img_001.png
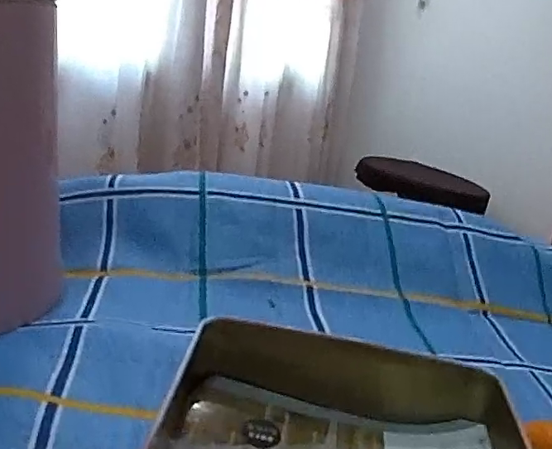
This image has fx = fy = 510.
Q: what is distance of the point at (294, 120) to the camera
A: 217.1 centimetres
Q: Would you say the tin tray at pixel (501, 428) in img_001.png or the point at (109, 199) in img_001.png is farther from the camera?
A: The point at (109, 199) in img_001.png
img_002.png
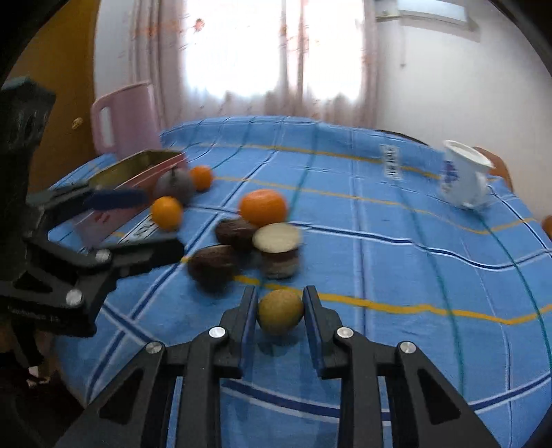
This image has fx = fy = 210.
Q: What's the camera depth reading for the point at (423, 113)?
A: 159.2 centimetres
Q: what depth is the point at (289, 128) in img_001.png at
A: 215.9 centimetres
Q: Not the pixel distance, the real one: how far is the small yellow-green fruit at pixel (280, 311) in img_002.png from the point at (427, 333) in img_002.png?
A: 10.7 centimetres
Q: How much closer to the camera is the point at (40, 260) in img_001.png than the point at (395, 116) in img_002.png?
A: 155.7 centimetres
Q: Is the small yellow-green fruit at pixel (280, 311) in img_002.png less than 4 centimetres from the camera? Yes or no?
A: No
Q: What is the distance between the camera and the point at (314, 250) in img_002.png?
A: 18.3 centimetres
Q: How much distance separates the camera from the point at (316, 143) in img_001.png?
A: 232.8 centimetres
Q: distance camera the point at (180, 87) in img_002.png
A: 83.1 centimetres
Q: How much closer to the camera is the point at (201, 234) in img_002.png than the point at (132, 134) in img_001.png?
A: 107.5 centimetres
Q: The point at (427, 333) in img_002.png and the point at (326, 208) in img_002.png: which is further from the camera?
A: The point at (326, 208) in img_002.png
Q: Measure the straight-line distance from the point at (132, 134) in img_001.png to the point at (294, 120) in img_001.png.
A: 102.0 centimetres
